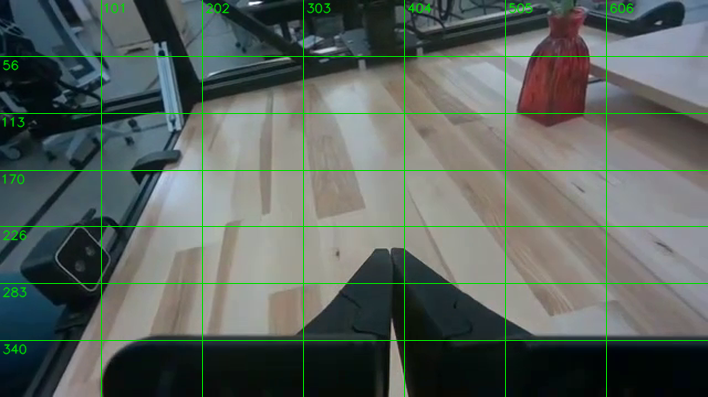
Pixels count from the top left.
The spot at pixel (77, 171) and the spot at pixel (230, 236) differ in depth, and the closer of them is the spot at pixel (230, 236).
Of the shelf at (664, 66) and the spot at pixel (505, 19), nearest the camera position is the shelf at (664, 66).
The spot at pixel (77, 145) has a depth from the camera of 262 cm.
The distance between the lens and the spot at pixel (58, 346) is 26 cm.
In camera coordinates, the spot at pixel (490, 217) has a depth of 30 cm.
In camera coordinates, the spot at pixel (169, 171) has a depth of 45 cm.
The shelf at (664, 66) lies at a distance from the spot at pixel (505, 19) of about 39 cm.
